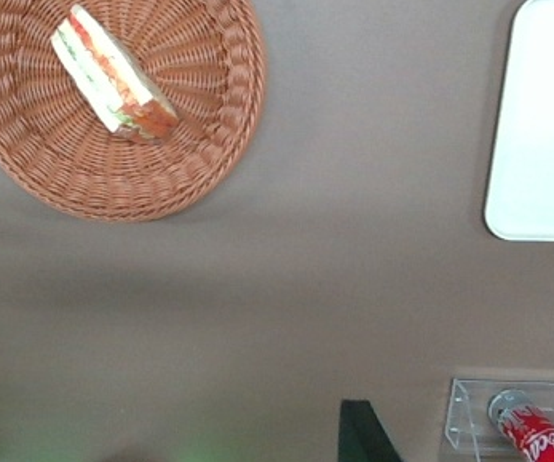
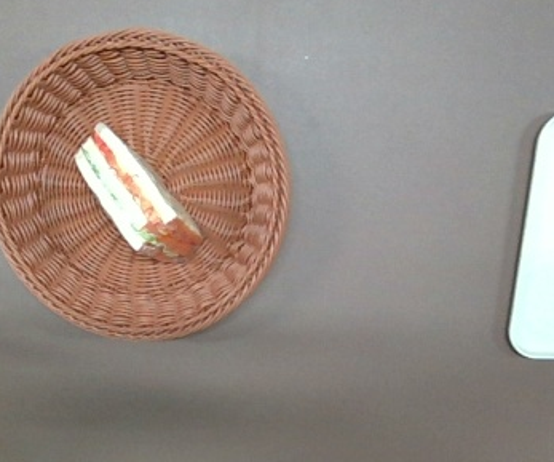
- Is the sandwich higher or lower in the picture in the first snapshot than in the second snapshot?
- Higher.
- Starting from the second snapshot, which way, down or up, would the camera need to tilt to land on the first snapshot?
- Down.
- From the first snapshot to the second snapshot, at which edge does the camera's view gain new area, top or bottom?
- Top.
